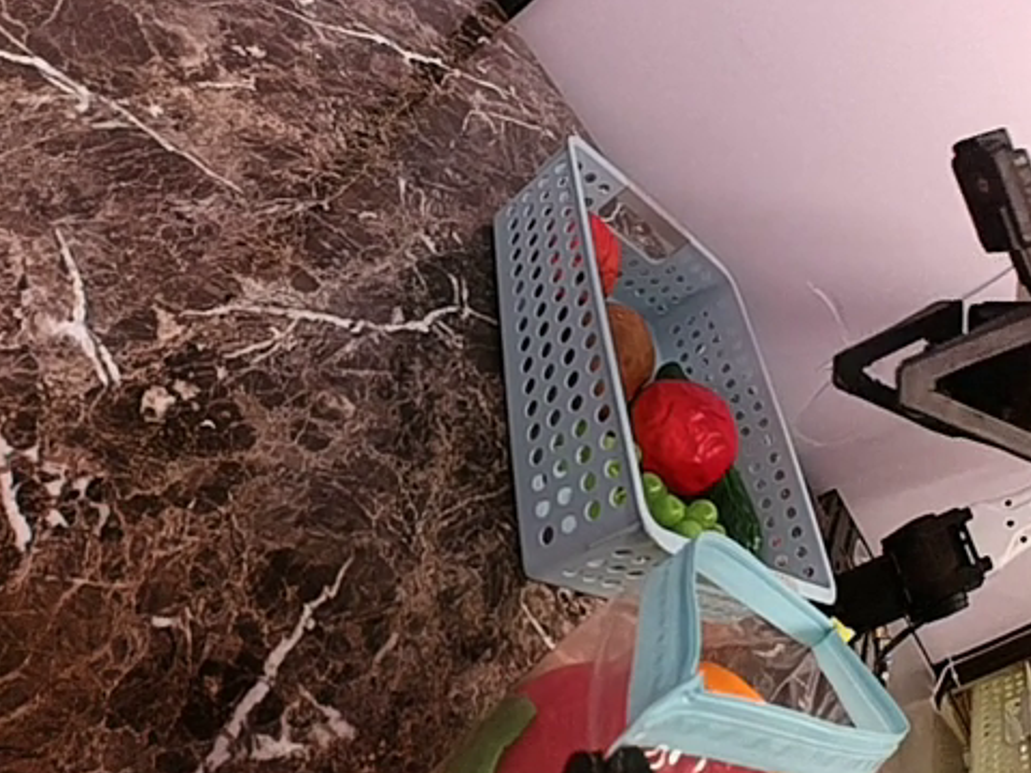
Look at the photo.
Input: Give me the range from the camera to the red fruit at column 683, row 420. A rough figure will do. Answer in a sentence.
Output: The red fruit at column 683, row 420 sits 44 centimetres from the camera.
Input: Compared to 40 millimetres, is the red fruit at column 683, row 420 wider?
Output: yes
